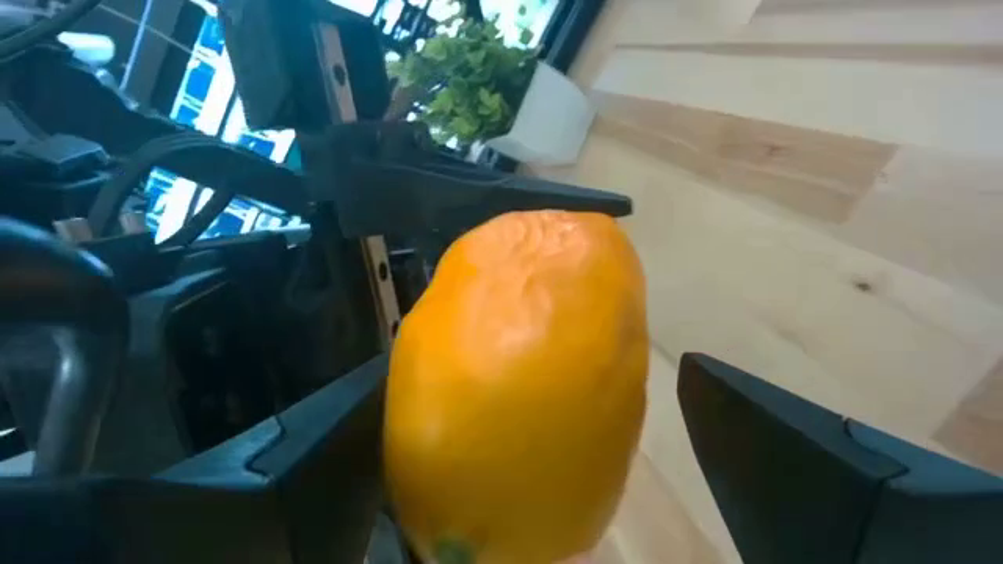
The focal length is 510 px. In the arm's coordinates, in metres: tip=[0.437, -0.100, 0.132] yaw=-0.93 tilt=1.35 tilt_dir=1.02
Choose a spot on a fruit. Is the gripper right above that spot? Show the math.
Fruit: pixel (521, 353)
Spot straight below the gripper: (909, 507)
Gap right in the picture ≈ 0.023 m, after correcting for the viewing angle (in raw pixels, the point is left of the landing spot)
Gap up in the picture ≈ -0.019 m, after correcting for the viewing angle (in raw pixels, the point is above the landing spot)
Picture right, in the arm's axes = (cos(yaw), sin(yaw)) = (cos(-0.93), sin(-0.93)) = (0.598, -0.802)
Picture up, in the arm's axes = (-sin(yaw), cos(yaw)) = (0.802, 0.598)
Move = gap right × picture right + gap up × picture up = 0.023 × (0.598, -0.802) + (-0.019) × (0.802, 0.598) = (-0.001, -0.030) m
New position = tip + move = (0.437, -0.100) + (-0.001, -0.030) = (0.436, -0.130) m
Distance to move = √((-0.001)² + (-0.030)²) = 0.030 m
Lined up (within 0.02 m)? 0.030 ≥ 0.02, so no
